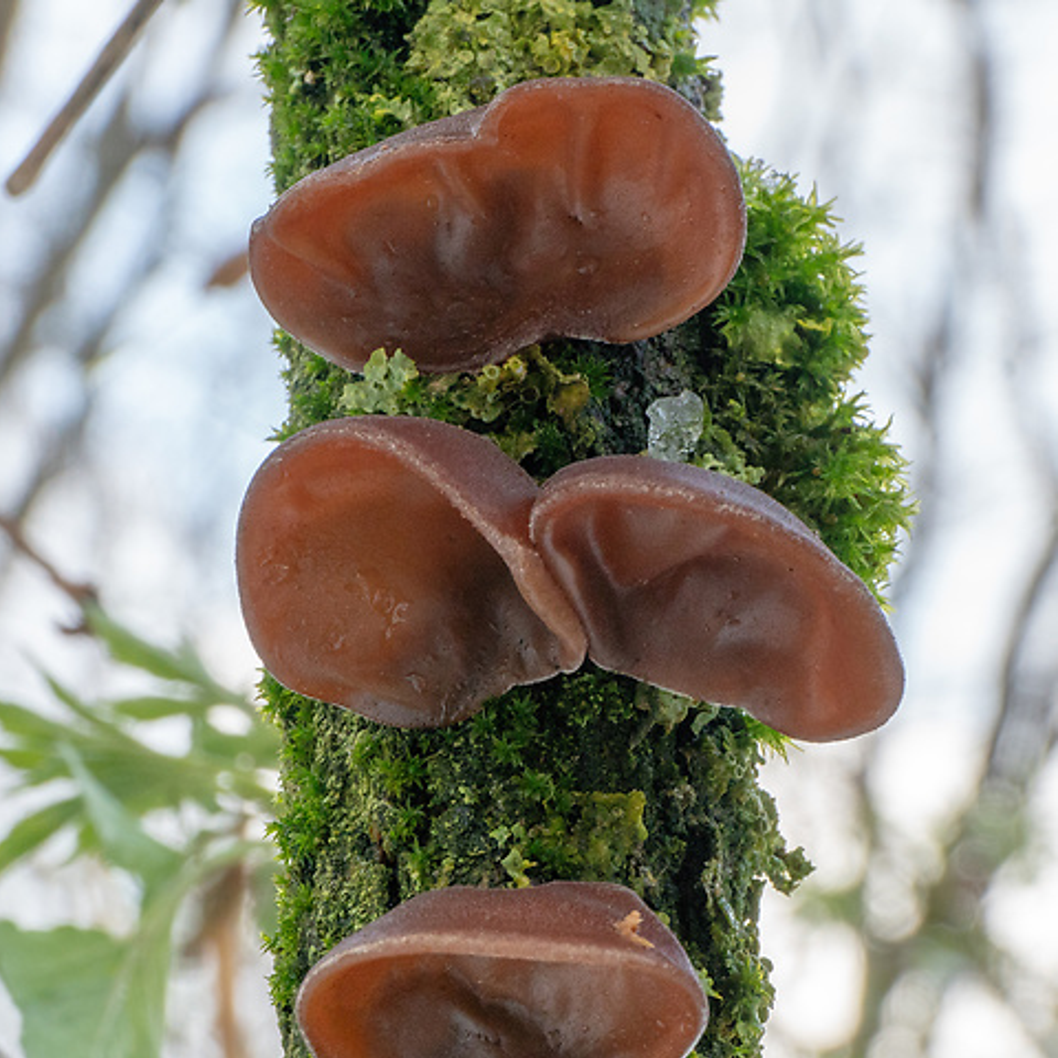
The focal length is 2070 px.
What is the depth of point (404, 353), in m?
0.22
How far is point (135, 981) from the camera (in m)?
0.30
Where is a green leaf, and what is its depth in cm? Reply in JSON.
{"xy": [98, 1023], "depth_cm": 28.7}
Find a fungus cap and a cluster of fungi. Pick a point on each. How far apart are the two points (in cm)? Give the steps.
Fungus cap: at (508, 228), depth ≈ 21.5 cm
Cluster of fungi: at (530, 598), depth ≈ 19.7 cm
Gap in the image plane ≈ 3.9 cm
Depth gap = 21.5 - 19.7 = 1.8 cm
Total distance = √(gap in the image plane² + depth gap²) = √(3.9² + 1.8²) = 4.3 cm
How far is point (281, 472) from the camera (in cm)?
20.5
